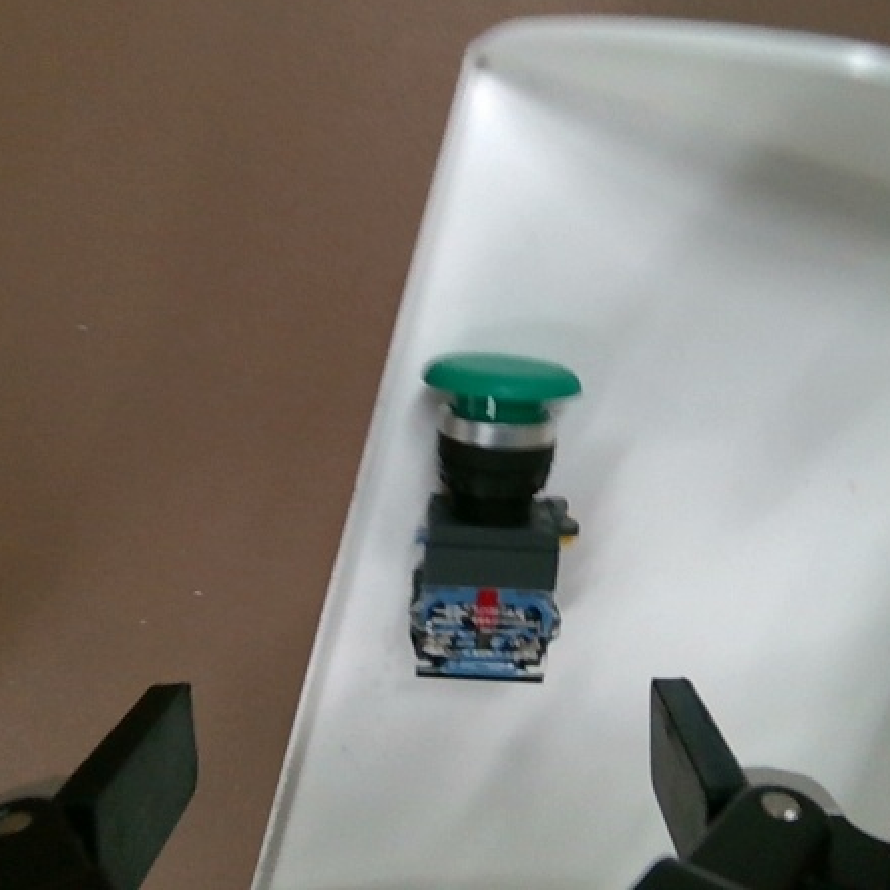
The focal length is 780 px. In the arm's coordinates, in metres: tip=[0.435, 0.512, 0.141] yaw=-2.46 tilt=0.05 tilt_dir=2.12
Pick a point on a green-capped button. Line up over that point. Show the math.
Green-capped button: at (489, 531)
Spot straight below the gripper: (431, 611)
Offset right in the picture ≈ 0.015 m
Offset up in the picture ≈ 0.021 m
Picture right, in the arm's axes = (cos(yaw), sin(yaw)) = (cos(-2.46), sin(-2.46)) = (-0.777, -0.630)
Picture up, in the arm's axes = (-sin(yaw), cos(yaw)) = (0.630, -0.777)
Move = offset right × picture right + offset up × picture up = 0.015 × (-0.777, -0.630) + 0.021 × (0.630, -0.777) = (0.002, -0.026) m
Target = tip + move = (0.435, 0.512) + (0.002, -0.026) = (0.437, 0.486) m
Length of the move = √(0.002² + (-0.026)²) = 0.026 m
Already lined up (within 0.02 m)? 0.026 ≥ 0.02, so no
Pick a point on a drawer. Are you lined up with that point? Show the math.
Drawer: at (790, 531)
Spot straight below the gripper: (431, 611)
Offset right in the picture ≈ 0.103 m
Offset up in the picture ≈ 0.013 m
Picture right, in the arm's axes = (cos(yaw), sin(yaw)) = (cos(-2.46), sin(-2.46)) = (-0.777, -0.630)
Picture up, in the arm's axes = (-sin(yaw), cos(yaw)) = (0.630, -0.777)
Move = offset right × picture right + offset up × picture up = 0.103 × (-0.777, -0.630) + 0.013 × (0.630, -0.777) = (-0.072, -0.075) m
Target = tip + move = (0.435, 0.512) + (-0.072, -0.075) = (0.363, 0.437) m
Length of the move = √((-0.072)² + (-0.075)²) = 0.104 m
Lined up (within 0.02 m)? 0.104 ≥ 0.02, so no
